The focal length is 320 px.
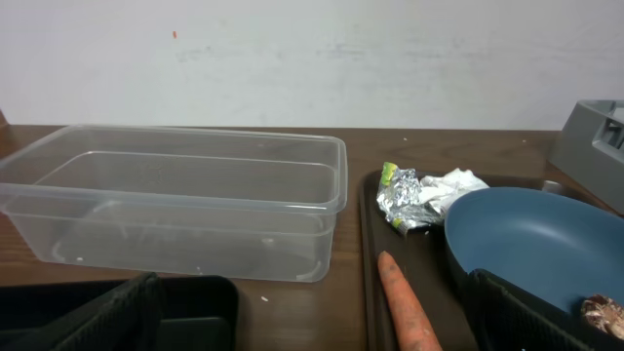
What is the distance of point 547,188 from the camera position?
442 mm

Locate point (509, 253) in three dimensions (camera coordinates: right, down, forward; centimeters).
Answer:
(20.9, 8.3, 33.7)

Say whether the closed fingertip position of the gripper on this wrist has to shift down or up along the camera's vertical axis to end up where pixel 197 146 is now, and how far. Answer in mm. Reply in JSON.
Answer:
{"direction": "up", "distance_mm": 68}

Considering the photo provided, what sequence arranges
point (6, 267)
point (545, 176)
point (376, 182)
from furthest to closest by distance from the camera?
point (545, 176) → point (376, 182) → point (6, 267)

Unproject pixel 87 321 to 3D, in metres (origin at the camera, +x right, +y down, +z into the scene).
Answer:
(-0.047, 0.030, 0.064)

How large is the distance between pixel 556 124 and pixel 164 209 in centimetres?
72.9

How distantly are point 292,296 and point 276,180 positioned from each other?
0.457ft

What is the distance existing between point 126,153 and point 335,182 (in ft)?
0.871

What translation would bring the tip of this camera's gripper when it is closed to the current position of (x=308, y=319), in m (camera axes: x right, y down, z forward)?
(-0.004, 0.089, 0.175)

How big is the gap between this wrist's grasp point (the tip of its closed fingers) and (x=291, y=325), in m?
0.195

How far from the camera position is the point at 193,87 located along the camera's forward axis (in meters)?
0.580

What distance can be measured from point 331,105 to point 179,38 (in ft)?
0.948

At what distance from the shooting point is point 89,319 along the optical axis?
65 mm

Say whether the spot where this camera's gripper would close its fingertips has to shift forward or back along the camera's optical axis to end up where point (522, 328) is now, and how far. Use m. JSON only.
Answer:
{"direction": "back", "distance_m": 0.025}

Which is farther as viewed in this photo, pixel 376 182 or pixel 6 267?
pixel 376 182

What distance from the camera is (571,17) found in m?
0.530

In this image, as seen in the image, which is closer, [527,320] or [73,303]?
[527,320]

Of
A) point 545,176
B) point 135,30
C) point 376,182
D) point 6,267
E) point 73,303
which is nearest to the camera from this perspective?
point 73,303

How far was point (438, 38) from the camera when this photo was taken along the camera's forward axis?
21.41 inches

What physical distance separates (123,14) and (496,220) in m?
0.630

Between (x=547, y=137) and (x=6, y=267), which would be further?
(x=547, y=137)

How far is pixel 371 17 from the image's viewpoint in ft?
1.720

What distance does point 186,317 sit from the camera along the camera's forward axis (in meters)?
0.264

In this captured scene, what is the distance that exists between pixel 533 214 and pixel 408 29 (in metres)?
0.355

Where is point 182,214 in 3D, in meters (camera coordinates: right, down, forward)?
(-0.108, 0.031, 0.259)

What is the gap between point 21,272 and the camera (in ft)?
0.995

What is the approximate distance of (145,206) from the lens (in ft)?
0.822
